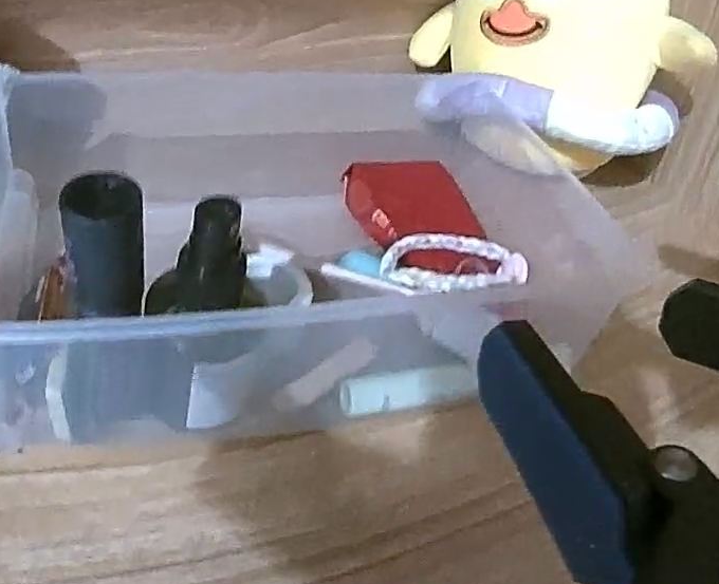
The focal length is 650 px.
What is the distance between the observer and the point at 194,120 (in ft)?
0.982

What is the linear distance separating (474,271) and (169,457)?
0.155 meters

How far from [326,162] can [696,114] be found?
257 millimetres

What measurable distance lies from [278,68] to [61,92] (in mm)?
181

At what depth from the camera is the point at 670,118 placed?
344mm

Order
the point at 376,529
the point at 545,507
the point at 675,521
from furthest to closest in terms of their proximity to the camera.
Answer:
the point at 376,529 → the point at 545,507 → the point at 675,521

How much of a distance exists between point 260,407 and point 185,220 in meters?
0.135

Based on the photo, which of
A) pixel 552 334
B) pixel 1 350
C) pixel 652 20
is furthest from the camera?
pixel 652 20

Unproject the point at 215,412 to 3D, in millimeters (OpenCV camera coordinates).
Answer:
(-48, 43, 219)

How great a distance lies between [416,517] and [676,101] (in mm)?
329

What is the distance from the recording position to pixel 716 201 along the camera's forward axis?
39.0 centimetres

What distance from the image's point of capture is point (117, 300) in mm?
200

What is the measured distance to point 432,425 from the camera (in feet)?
0.862

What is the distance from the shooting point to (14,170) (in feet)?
0.930

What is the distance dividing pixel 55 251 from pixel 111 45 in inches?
5.81

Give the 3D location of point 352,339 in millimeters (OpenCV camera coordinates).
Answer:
(-2, 15, 207)

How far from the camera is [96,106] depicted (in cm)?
27.5

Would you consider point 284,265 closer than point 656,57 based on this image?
Yes

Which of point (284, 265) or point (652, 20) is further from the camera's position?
point (652, 20)

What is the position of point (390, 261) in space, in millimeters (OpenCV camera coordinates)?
(14, -13, 285)

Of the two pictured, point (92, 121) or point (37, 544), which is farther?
point (92, 121)

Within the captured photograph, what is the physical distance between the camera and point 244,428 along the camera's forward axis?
0.234 meters

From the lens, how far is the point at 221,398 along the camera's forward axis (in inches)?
8.38
